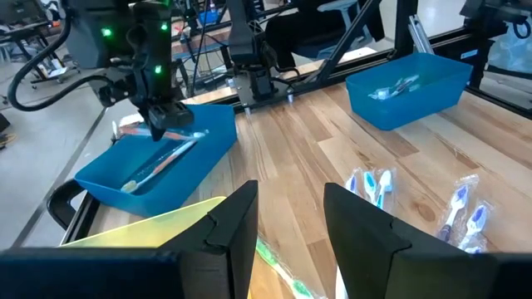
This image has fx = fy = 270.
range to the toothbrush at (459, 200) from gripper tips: 308 millimeters.
